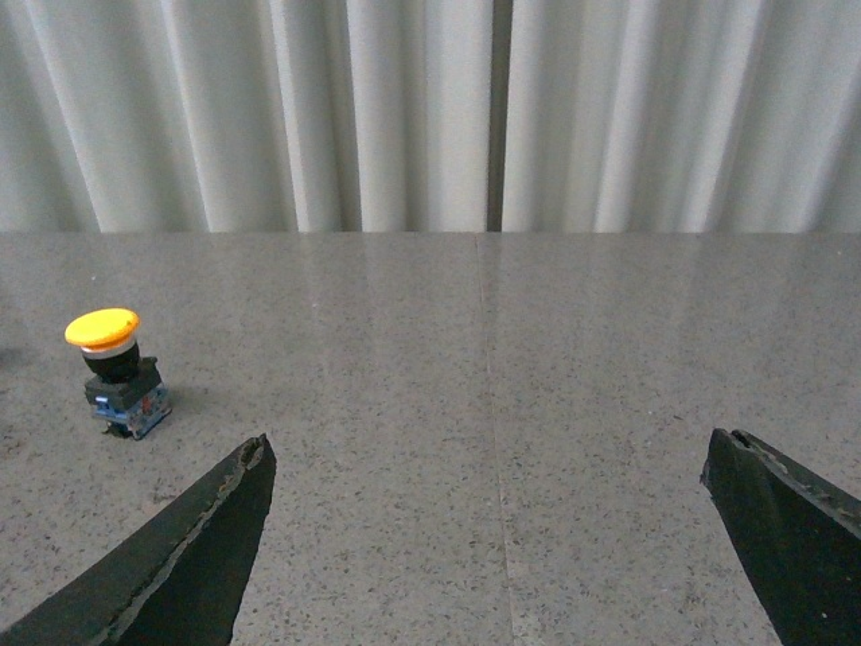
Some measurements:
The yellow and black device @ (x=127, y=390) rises 0.08 metres from the floor.
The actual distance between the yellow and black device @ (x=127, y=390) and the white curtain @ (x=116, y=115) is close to 0.48 metres.
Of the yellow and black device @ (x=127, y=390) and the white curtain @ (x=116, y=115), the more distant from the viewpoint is the white curtain.
